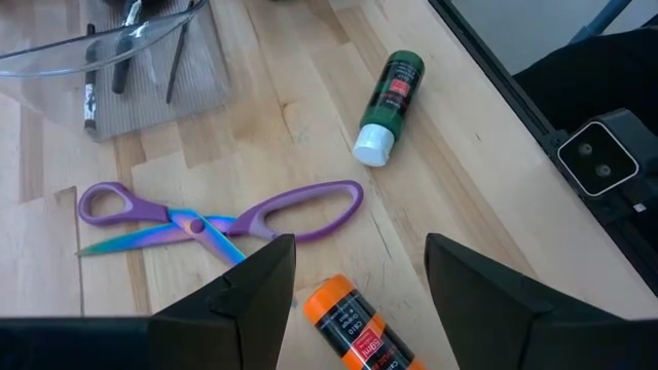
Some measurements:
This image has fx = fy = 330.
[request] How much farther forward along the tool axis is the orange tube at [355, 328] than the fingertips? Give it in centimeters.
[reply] Along the gripper's pointing direction, the orange tube at [355, 328] lies ahead of the fingertips by 5.1 centimetres.
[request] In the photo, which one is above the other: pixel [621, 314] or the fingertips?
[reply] The fingertips appear above pixel [621, 314] in the photo.
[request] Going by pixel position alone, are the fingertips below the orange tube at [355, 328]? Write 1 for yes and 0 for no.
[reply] 0.
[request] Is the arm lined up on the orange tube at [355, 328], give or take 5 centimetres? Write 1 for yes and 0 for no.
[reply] 0
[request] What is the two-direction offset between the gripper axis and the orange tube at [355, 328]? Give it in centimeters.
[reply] To line the gripper up with the orange tube at [355, 328] in its own frame, it should move 0.3 centimetres right and 8.1 centimetres down.
